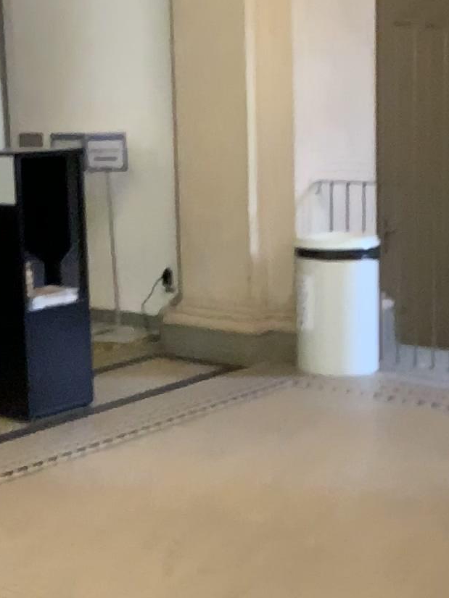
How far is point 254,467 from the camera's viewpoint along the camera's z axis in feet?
15.1

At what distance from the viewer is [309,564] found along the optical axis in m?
3.65

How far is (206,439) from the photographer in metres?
4.98

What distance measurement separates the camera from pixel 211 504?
4.20m

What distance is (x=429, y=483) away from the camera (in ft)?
14.4
